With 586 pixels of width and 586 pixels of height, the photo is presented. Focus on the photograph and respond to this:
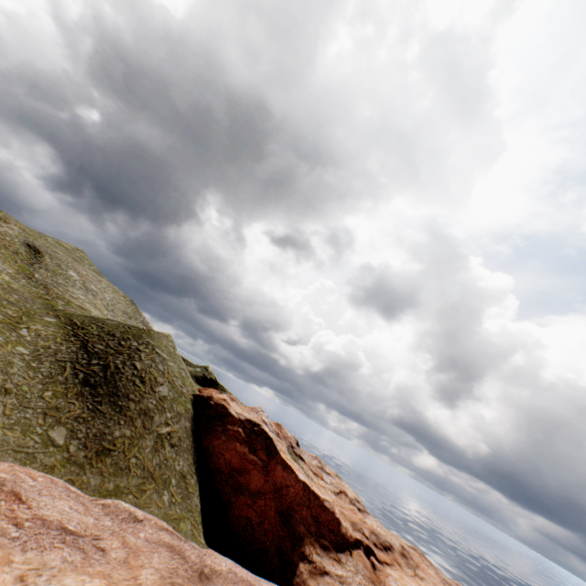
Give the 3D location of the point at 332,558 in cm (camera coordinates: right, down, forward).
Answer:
(421, 2800, 3095)

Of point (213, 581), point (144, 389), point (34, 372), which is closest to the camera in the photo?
point (213, 581)

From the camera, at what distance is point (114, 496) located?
20.7 metres

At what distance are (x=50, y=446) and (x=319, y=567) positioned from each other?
86.7 ft

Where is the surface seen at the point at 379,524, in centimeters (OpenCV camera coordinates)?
(1430, 3822, 4844)

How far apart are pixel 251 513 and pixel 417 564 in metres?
27.0

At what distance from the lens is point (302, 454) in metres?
51.4

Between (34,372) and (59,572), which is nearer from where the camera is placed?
(59,572)

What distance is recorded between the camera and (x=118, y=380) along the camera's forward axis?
2838 centimetres

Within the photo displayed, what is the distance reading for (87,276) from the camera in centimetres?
5878

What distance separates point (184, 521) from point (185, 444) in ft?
23.3

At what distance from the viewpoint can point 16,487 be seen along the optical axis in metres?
15.2

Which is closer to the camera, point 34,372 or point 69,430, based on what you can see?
point 69,430

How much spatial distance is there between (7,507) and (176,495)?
13.8m

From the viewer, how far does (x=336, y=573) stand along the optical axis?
96.3ft

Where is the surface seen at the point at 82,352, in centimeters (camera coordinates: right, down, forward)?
(-2074, 583, 2892)

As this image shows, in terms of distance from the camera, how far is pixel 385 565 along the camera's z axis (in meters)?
34.8

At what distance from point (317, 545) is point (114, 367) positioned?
27983 millimetres

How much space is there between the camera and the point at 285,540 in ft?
95.0

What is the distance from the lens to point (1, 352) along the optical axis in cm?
2328

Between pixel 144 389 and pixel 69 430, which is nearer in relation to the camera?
pixel 69 430

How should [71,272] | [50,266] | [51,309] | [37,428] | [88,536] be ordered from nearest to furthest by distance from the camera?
[88,536], [37,428], [51,309], [50,266], [71,272]

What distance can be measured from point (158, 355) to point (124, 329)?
5.35m
